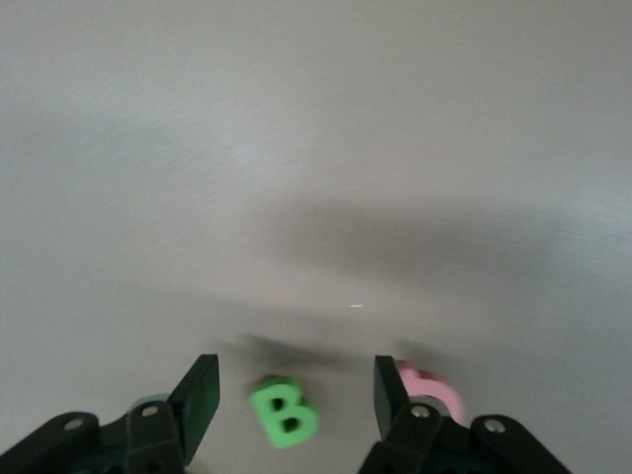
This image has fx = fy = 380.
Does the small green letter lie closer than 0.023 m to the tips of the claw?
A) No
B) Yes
A
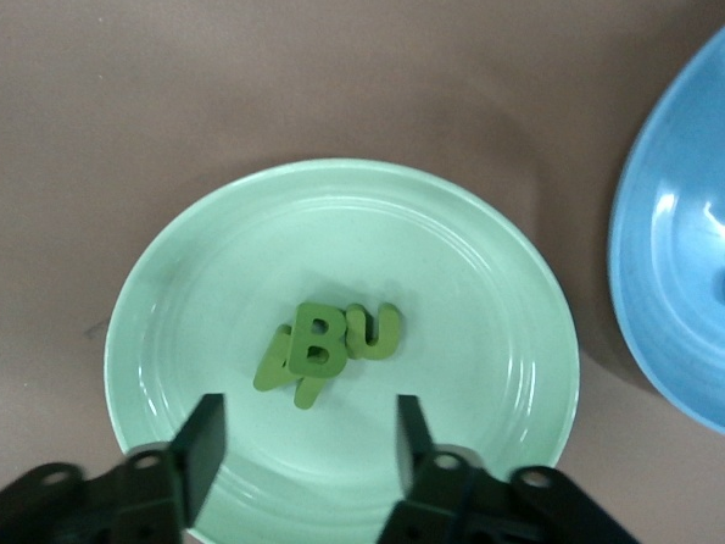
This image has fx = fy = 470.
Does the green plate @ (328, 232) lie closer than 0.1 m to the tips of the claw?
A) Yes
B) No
A
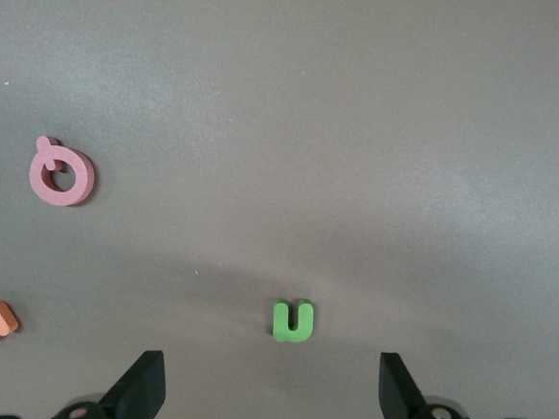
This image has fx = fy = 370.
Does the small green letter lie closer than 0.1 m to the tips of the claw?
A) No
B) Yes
B
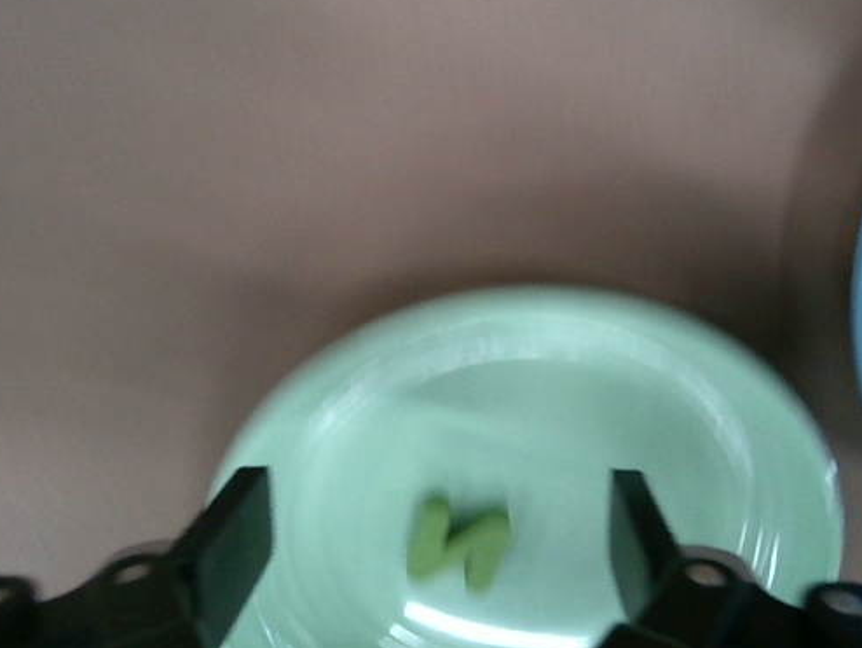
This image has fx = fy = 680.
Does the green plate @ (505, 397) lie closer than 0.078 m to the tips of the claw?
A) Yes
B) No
A
